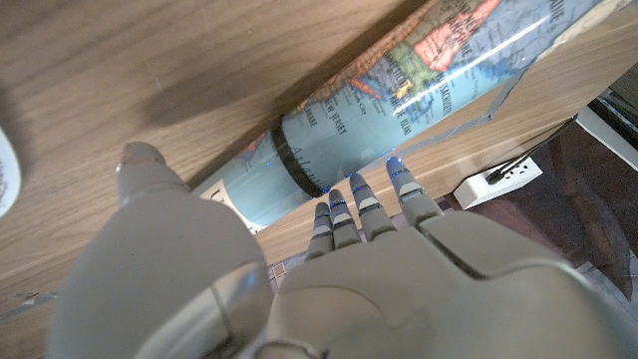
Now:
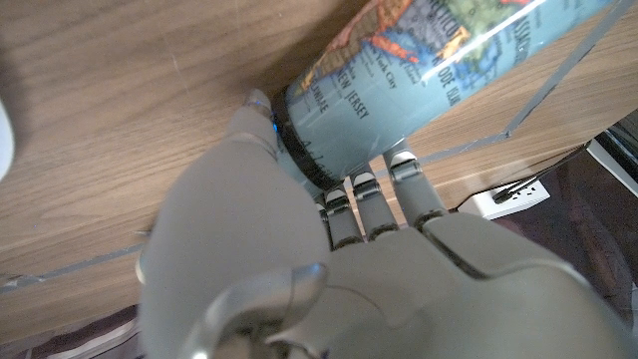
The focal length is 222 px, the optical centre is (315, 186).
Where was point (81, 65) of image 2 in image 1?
[73, 95]
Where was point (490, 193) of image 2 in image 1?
[484, 175]
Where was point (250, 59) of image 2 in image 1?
[228, 73]
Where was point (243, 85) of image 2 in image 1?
[224, 98]
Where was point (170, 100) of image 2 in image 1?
[158, 118]
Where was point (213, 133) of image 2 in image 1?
[202, 144]
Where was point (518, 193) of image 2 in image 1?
[511, 173]
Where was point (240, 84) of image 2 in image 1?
[221, 97]
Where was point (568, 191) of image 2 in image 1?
[561, 166]
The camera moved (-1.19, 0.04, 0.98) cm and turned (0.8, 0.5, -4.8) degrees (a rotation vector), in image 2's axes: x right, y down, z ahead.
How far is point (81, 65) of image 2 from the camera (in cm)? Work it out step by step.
In image 1: (73, 95)
Lens distortion: small, but non-square pixels can throw off triangulation
Estimated depth ≈ 10.2 cm
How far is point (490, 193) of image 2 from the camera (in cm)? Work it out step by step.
In image 1: (484, 175)
Lens distortion: small
Corrected for the turn = (484, 175) rotated by (-0.8, -0.5, 4.8) degrees = (481, 192)
Disparity in x = 481 - 490 = -9 px, too small to triangulate
Estimated depth ≈ 43.2 cm
